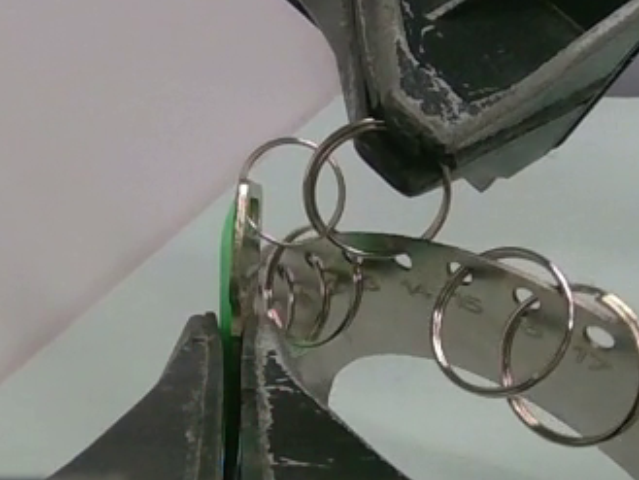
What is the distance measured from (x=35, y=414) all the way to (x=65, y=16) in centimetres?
35.6

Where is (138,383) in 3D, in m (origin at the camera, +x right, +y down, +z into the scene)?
(-0.149, 0.117, 0.674)

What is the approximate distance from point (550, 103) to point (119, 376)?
0.585 meters

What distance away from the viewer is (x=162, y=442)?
8.9 centimetres

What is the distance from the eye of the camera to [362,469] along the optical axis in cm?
8.4

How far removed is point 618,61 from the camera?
172mm

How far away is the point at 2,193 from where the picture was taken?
72.3cm

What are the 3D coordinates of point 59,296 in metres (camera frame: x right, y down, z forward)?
(-0.250, 0.054, 0.781)

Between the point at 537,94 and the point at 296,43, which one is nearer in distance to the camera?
the point at 537,94

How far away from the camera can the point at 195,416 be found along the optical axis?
0.097 metres

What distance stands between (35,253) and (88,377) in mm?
135

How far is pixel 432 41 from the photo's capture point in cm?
14.6

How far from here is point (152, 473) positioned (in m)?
0.081

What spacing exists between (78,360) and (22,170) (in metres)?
0.178

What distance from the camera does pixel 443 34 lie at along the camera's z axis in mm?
150

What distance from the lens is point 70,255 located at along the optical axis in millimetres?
784

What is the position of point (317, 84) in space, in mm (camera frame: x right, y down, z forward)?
(-5, -186, 1004)

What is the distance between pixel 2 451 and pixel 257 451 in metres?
0.635

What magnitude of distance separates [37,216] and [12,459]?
0.225m

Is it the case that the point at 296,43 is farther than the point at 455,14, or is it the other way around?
the point at 296,43
